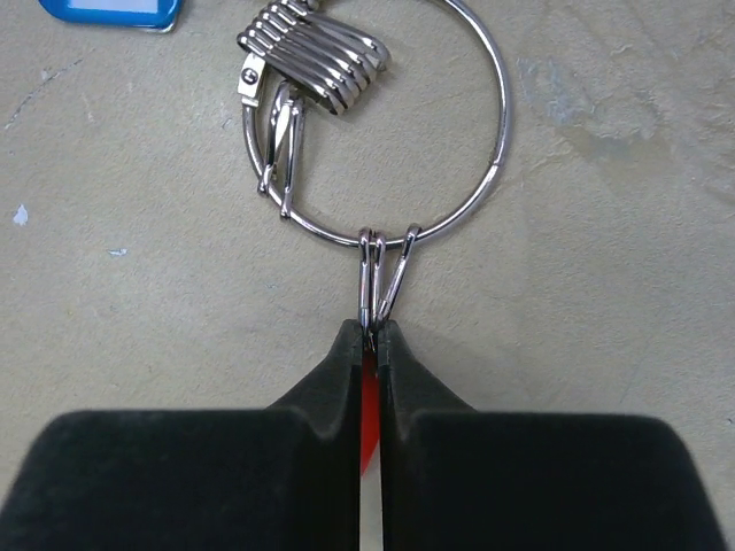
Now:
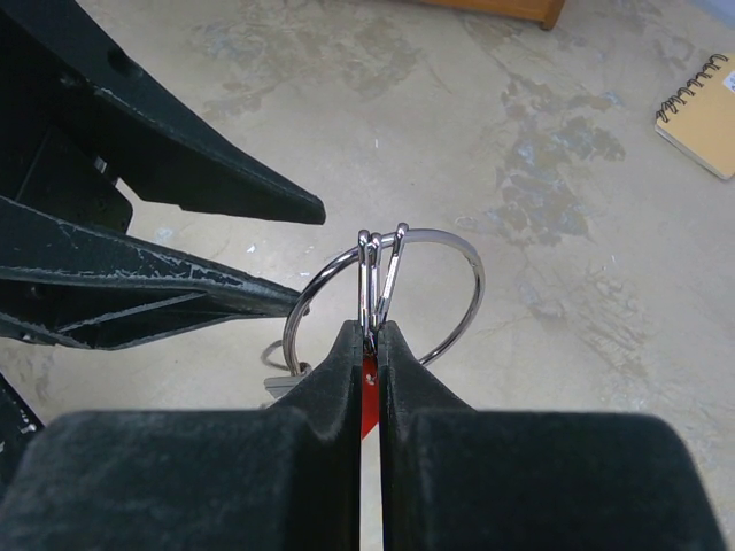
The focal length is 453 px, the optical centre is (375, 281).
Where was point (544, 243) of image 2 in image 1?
out of view
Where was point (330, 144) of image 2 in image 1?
out of view
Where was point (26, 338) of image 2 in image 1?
moved
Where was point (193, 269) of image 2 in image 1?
moved
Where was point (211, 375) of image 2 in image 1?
out of view
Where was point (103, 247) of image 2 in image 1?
moved
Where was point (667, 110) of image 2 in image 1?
out of view
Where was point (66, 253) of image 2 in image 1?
moved
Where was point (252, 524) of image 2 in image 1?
on the gripper
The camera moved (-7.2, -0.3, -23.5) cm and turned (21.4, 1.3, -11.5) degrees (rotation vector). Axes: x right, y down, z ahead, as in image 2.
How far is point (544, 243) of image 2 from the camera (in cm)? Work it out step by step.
Same point in image 1: out of view, so can't triangulate
Estimated depth ≈ 39.4 cm
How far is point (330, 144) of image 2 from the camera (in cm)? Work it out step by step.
Same point in image 1: out of view, so can't triangulate
Estimated depth ≈ 42.6 cm
